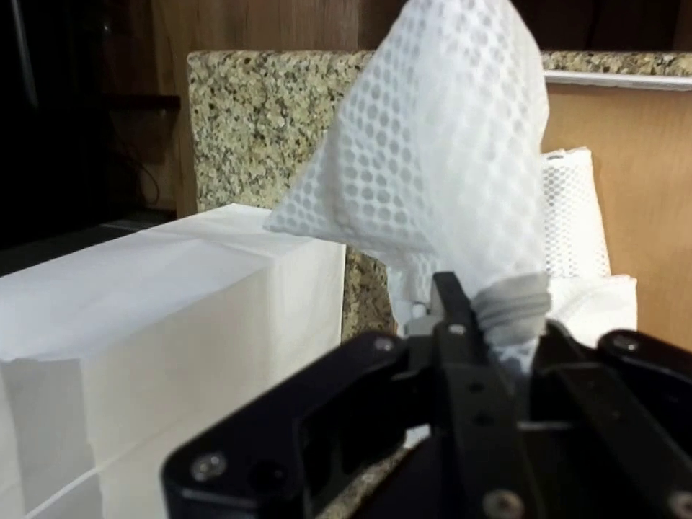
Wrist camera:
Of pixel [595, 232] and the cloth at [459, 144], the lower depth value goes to the cloth at [459, 144].
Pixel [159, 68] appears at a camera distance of 1629 mm.
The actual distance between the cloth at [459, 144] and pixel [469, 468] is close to 91 mm.
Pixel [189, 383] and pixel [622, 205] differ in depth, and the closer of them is pixel [189, 383].
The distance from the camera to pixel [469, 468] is 74 mm.
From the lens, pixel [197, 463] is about 87 mm away.
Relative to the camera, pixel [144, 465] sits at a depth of 329 mm.
